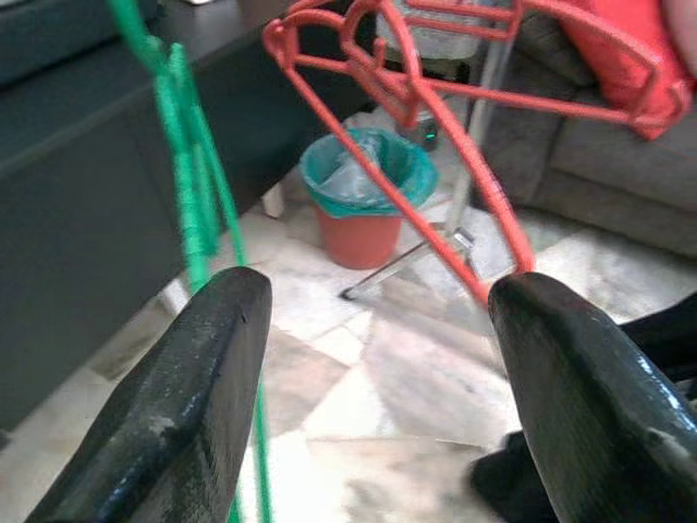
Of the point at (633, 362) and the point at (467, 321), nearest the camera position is the point at (633, 362).
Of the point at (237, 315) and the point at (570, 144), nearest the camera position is the point at (237, 315).
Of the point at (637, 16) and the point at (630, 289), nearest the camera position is the point at (637, 16).
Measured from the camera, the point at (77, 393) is 87.5 centimeters away.
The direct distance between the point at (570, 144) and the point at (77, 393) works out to 114.8 centimeters.
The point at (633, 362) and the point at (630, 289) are 118.0 centimeters apart.
